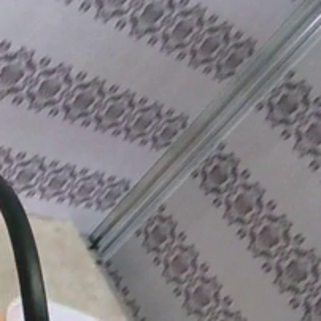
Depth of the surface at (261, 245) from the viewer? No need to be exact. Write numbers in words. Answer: eighty-seven centimetres
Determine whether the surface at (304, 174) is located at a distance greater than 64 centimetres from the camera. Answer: yes
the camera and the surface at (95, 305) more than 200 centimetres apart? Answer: no
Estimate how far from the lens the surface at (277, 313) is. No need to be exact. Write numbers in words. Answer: eighty-four centimetres
